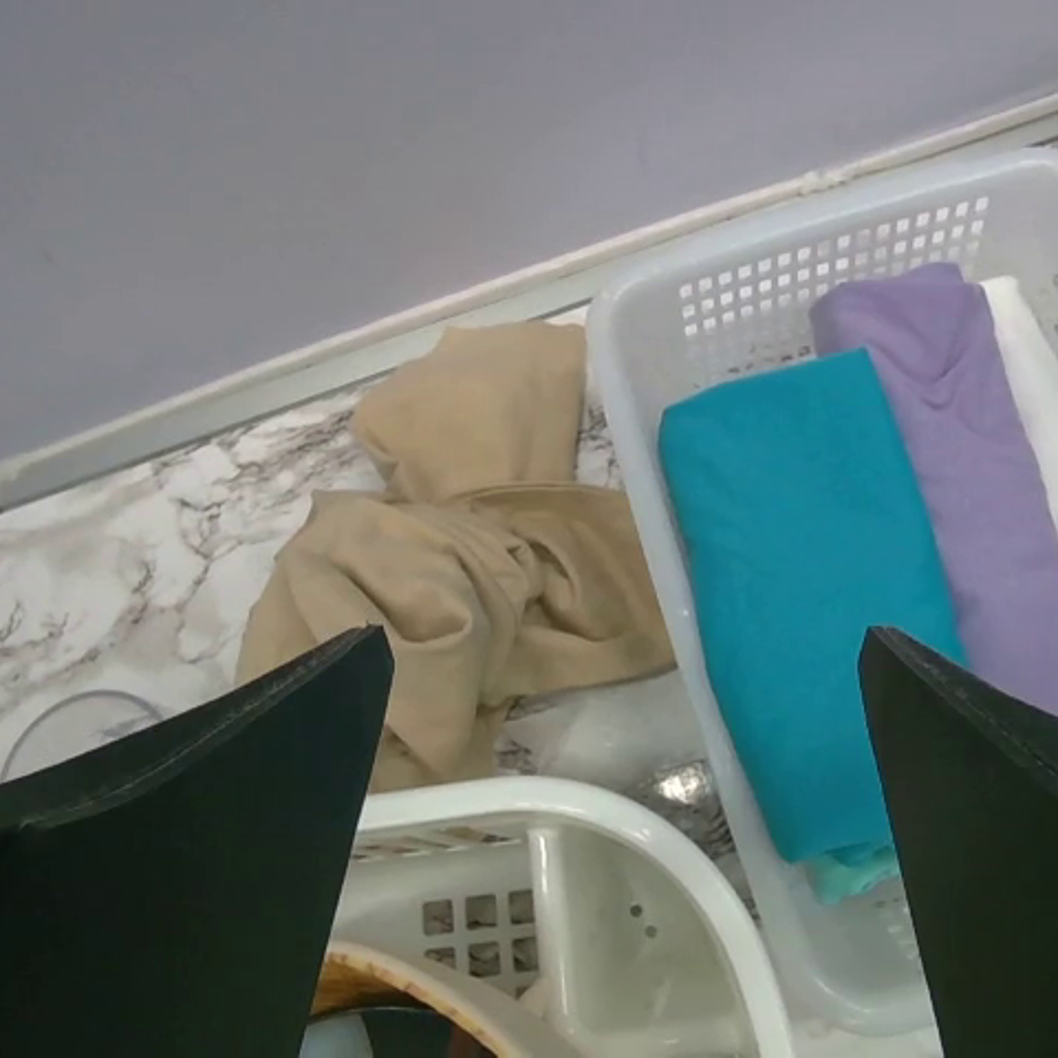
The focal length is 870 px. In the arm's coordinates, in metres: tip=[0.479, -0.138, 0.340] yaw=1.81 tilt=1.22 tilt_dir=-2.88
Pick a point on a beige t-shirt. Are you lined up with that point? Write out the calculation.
Beige t-shirt: pixel (472, 552)
Spot straight below the gripper: (679, 782)
Gap right in the image ≈ -0.093 m
Gap up in the image ≈ 0.099 m
Image right, in the arm's axes = (cos(yaw), sin(yaw)) = (cos(1.81), sin(1.81)) = (-0.237, 0.972)
Image up, in the arm's axes = (-sin(yaw), cos(yaw)) = (-0.972, -0.237)
Move = gap right × image right + gap up × image up = -0.093 × (-0.237, 0.972) + 0.099 × (-0.972, -0.237) = (-0.074, -0.114) m
Target = tip + move = (0.479, -0.138) + (-0.074, -0.114) = (0.405, -0.252) m
Length of the move = √((-0.074)² + (-0.114)²) = 0.136 m
Lined up (within 0.02 m)? 0.136 ≥ 0.02, so no
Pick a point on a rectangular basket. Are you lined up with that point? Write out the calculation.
Rectangular basket: pixel (823, 239)
Spot straight below the gripper: (679, 782)
Gap right in the image ≈ 0.078 m
Gap up in the image ≈ 0.250 m
Image right, in the arm's axes = (cos(yaw), sin(yaw)) = (cos(1.81), sin(1.81)) = (-0.237, 0.972)
Image up, in the arm's axes = (-sin(yaw), cos(yaw)) = (-0.972, -0.237)
Move = gap right × image right + gap up × image up = 0.078 × (-0.237, 0.972) + 0.250 × (-0.972, -0.237) = (-0.261, 0.017) m
Target = tip + move = (0.479, -0.138) + (-0.261, 0.017) = (0.218, -0.121) m
Length of the move = √((-0.261)² + 0.017²) = 0.262 m
Lined up (within 0.02 m)? 0.262 ≥ 0.02, so no
